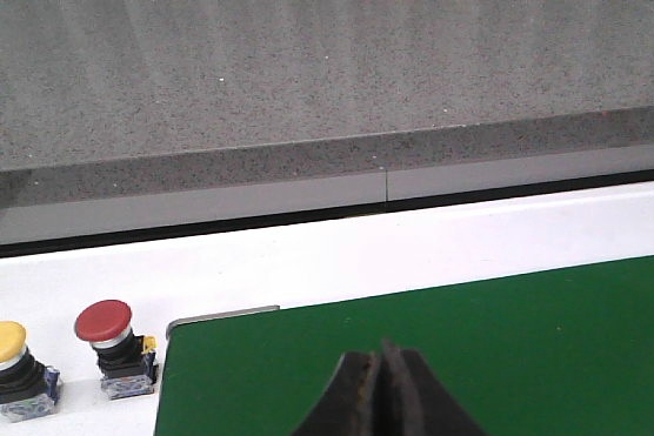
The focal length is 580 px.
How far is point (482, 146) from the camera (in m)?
0.56
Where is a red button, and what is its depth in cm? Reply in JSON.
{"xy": [102, 320], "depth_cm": 40.7}
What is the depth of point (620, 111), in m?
0.55
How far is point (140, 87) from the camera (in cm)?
63.4
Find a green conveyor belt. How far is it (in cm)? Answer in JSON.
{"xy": [602, 361], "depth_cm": 36.6}
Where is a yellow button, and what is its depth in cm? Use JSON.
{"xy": [12, 331], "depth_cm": 40.3}
